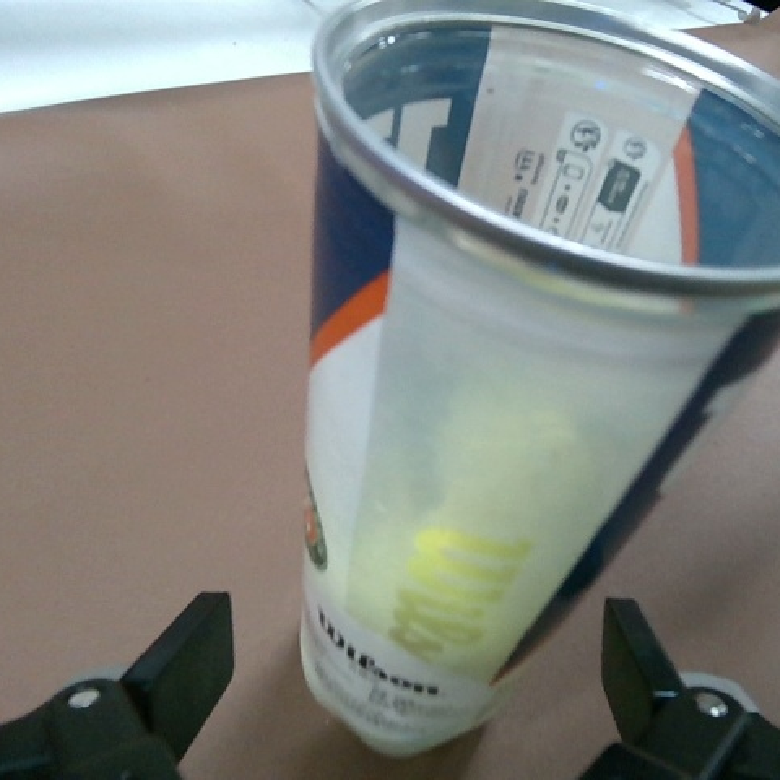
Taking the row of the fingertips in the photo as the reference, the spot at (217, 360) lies above it.
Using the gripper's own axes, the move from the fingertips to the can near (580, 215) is 0.035 m right, 0.102 m up and 0.028 m back.
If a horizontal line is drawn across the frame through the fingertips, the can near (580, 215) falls above it.
